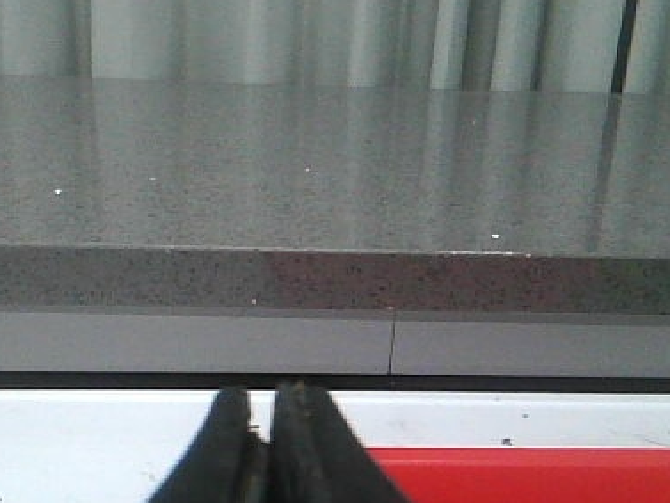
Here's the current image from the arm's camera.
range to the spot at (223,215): 0.574 m.
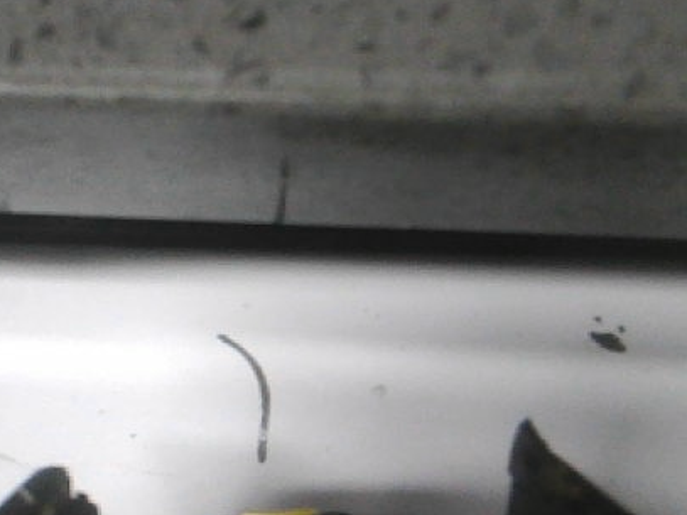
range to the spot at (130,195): 0.123 m.
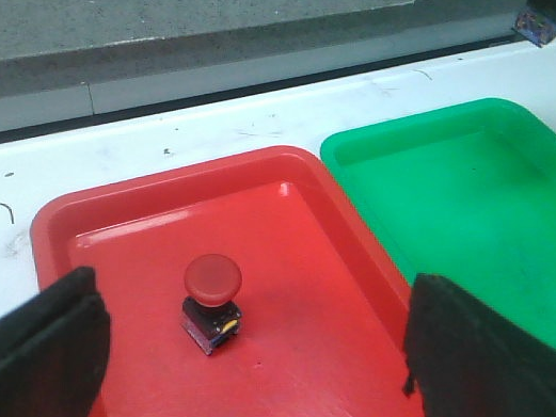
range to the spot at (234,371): 0.388 m.
